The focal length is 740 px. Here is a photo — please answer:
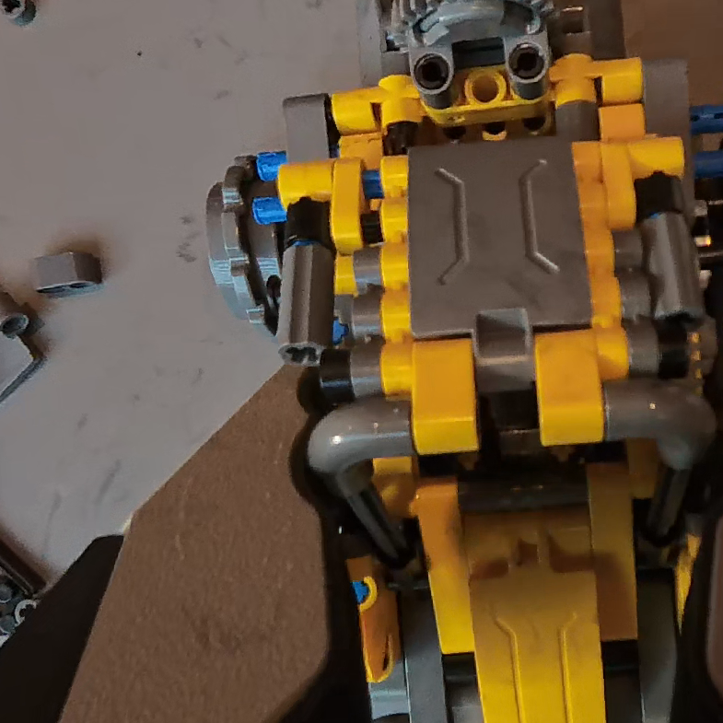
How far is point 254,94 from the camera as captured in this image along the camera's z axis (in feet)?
0.685

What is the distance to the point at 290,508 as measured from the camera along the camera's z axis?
96mm

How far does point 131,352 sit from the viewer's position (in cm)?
21.4

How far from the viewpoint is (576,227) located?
9.9 cm
